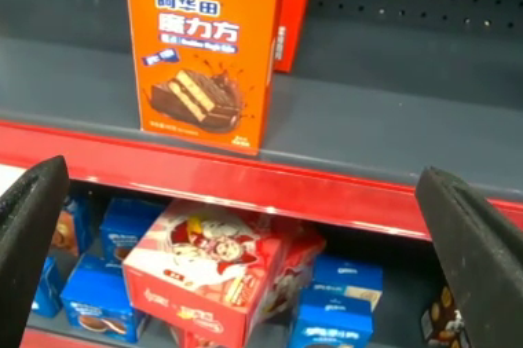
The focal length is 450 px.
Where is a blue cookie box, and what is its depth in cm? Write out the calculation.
Location: (333, 322)
Endpoints: (294, 326), (366, 342)
Span in the image = √((366 - 294)² + (342 - 326)²) = 74 px
Real span ≈ 9.6 cm
Depth = focal length × real span / span in the image = 450 × 9.6 / 74 = 58.4 cm
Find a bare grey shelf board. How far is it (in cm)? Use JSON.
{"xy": [403, 99], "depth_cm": 43.0}
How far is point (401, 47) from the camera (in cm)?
50.7
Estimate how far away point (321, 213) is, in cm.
36.2
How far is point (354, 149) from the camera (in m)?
0.372
